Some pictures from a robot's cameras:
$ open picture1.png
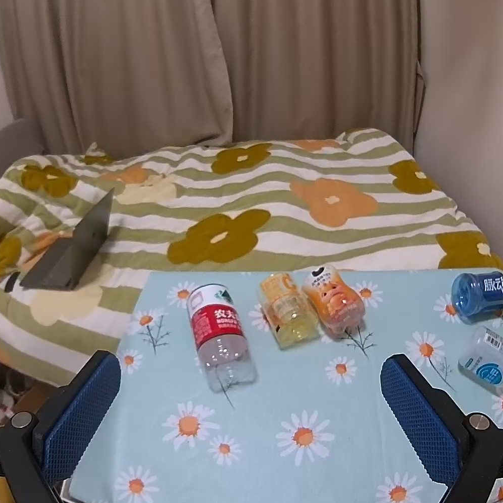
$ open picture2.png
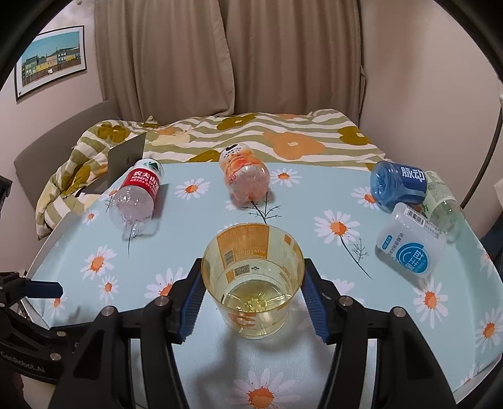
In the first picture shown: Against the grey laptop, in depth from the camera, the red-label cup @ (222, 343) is closer.
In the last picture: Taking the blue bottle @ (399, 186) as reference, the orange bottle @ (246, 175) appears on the left side in the photo.
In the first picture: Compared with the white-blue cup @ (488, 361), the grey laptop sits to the left in the photo.
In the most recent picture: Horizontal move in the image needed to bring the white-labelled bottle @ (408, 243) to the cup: left.
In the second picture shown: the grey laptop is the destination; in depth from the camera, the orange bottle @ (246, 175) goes farther
